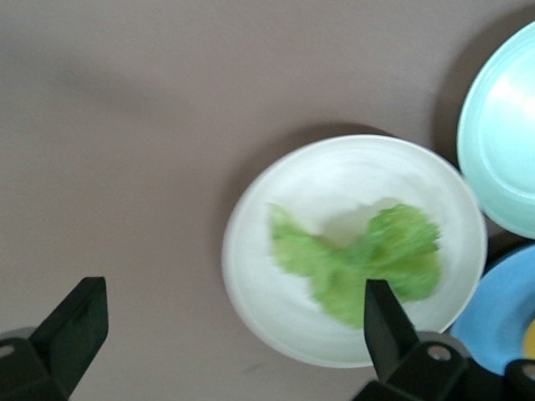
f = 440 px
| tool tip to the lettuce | 0.256 m. |
